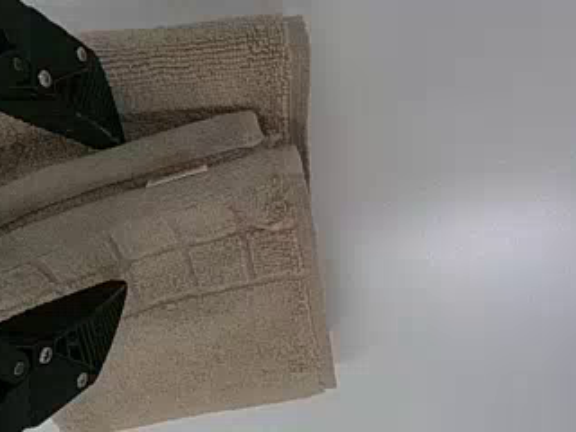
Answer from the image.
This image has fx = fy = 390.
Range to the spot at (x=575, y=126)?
23.6 cm

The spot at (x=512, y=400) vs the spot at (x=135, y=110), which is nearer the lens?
the spot at (x=135, y=110)

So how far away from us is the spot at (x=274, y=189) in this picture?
18.3 cm

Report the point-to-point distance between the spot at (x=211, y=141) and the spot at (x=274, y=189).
3.6 cm

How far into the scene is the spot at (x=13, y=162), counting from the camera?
17.6 cm

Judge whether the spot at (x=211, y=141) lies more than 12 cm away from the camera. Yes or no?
yes

